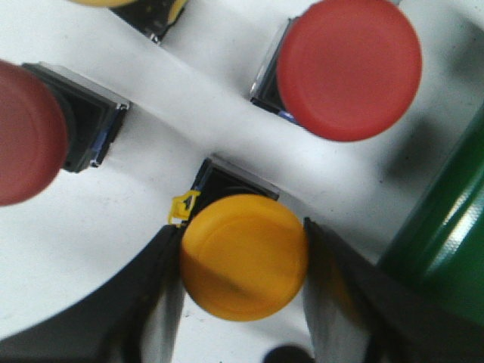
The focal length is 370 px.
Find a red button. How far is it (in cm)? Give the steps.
Position in the image: (350, 60)
Opposite edges: (277, 70), (420, 70)
Size in the image = 420 − 277 = 143 px
Real size ≈ 3.7 cm
Depth = focal length × real size / size in the image = 370 × 3.7 / 143 = 9.6 cm
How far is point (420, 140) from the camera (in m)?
0.180
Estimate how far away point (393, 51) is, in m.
0.096
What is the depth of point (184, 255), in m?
0.103
